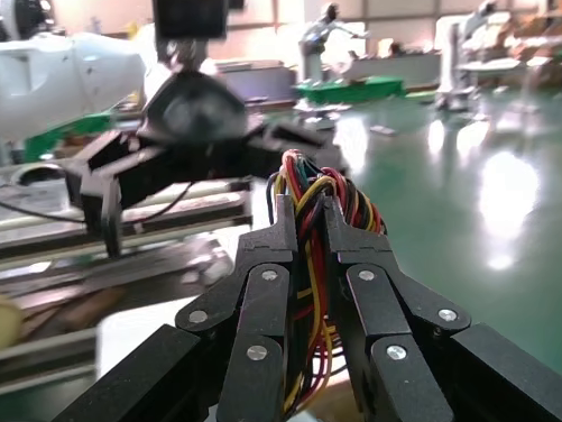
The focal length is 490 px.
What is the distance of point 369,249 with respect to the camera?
12.7 cm

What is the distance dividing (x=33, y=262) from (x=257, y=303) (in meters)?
1.428

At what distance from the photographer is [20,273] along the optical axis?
2.054 meters

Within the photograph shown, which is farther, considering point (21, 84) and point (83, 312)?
point (83, 312)

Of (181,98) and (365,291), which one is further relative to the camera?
(181,98)

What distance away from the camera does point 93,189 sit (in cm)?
22.6

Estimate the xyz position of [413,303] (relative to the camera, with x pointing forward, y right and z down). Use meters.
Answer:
(0.105, 0.028, 0.020)

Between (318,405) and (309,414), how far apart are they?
0.50 inches

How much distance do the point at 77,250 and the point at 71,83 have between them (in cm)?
94.2

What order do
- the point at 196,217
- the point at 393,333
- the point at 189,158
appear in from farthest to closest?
the point at 196,217
the point at 189,158
the point at 393,333

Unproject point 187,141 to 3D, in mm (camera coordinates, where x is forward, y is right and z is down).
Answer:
(288, -55, -41)

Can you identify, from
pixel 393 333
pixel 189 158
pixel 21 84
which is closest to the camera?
pixel 393 333

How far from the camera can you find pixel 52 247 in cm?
135.1

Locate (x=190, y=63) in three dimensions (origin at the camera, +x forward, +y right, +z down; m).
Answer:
(0.320, -0.060, -0.097)

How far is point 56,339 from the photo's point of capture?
57.37 inches

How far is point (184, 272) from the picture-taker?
1.973 m

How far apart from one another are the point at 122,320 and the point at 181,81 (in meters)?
0.952

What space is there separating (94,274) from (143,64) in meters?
1.619

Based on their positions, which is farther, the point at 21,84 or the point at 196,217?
the point at 196,217

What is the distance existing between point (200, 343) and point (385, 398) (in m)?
0.036

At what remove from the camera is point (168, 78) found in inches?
12.51

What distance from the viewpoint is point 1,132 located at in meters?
0.558

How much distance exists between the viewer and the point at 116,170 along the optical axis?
249 mm
